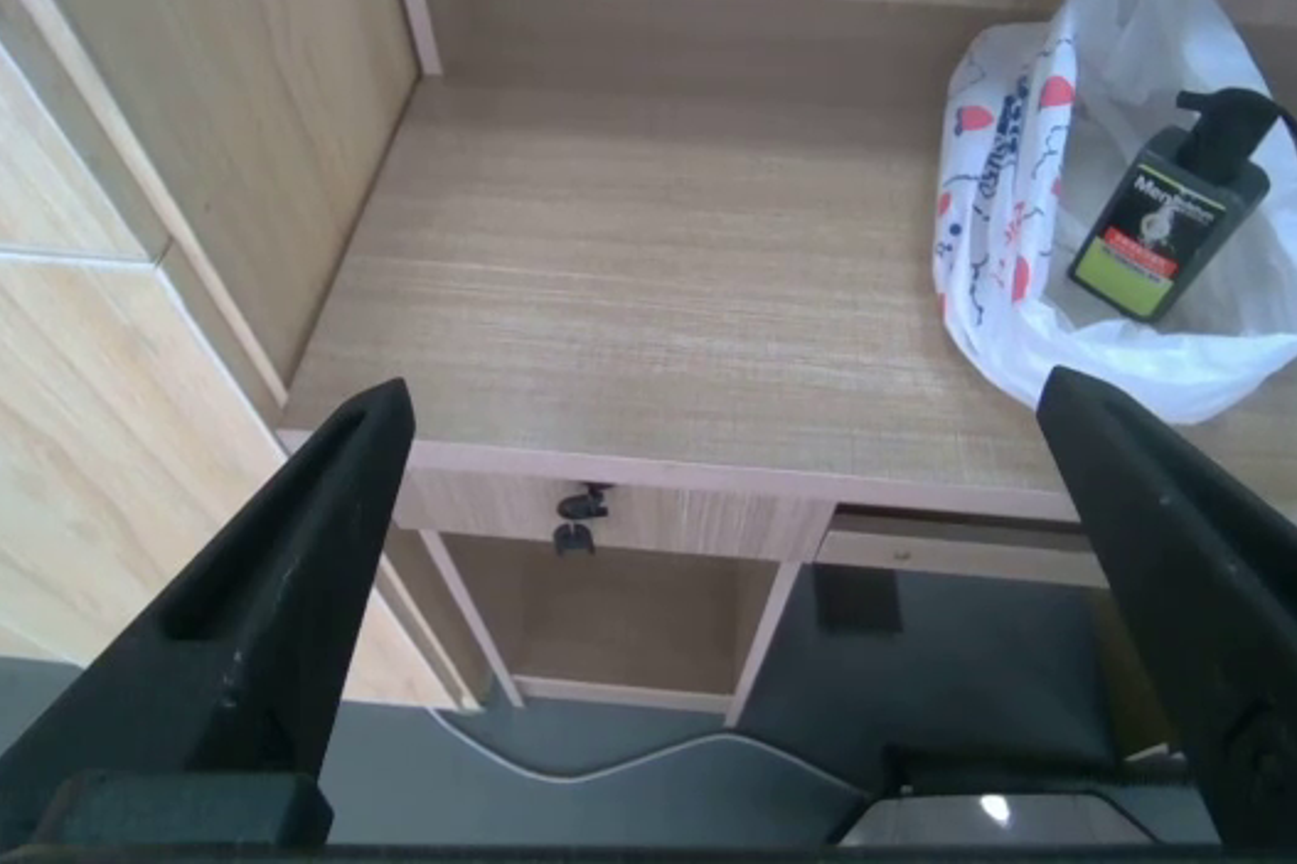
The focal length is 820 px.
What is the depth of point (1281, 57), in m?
0.639
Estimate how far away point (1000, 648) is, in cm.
105.8
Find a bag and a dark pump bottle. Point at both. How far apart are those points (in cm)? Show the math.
Bag: pixel (1066, 87), depth ≈ 45.3 cm
Dark pump bottle: pixel (1192, 188), depth ≈ 41.2 cm
Difference across the image ≈ 8.1 cm
Depth difference = 45.3 - 41.2 = 4.1 cm
Distance = sqrt(difference across the image^2 + depth difference^2) = sqrt(8.1^2 + 4.1^2) = 9.1 cm
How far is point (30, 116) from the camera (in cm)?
27.9
